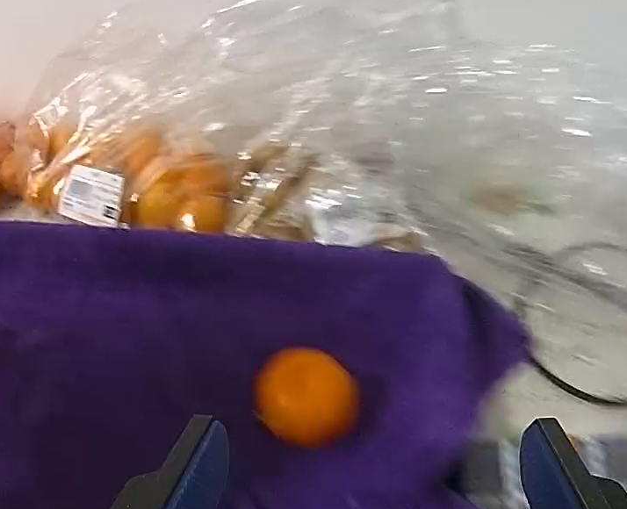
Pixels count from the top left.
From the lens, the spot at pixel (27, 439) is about 22.6 centimeters away.
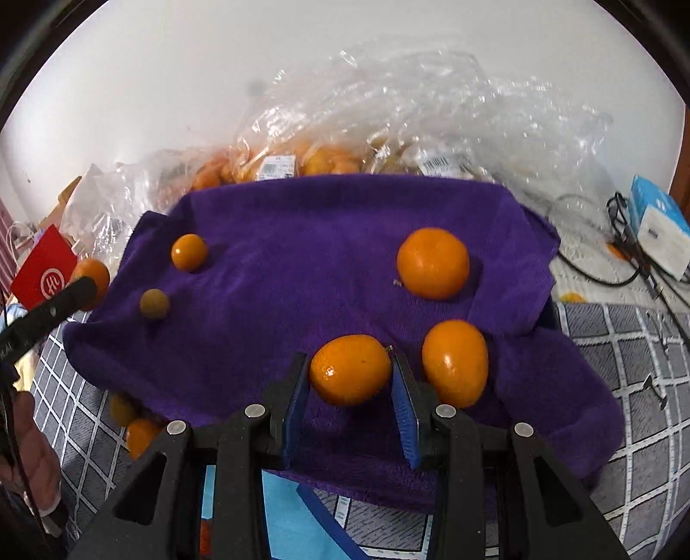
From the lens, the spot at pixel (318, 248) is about 19.8 centimeters away.
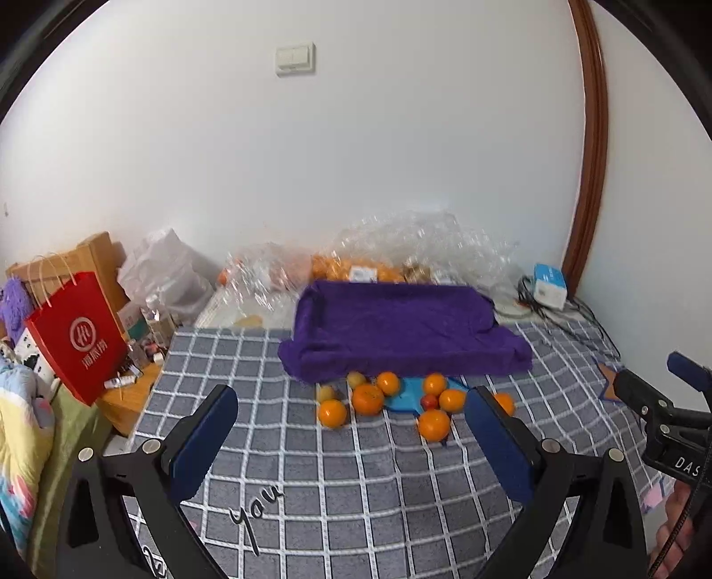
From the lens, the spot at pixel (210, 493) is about 21.3 centimeters away.
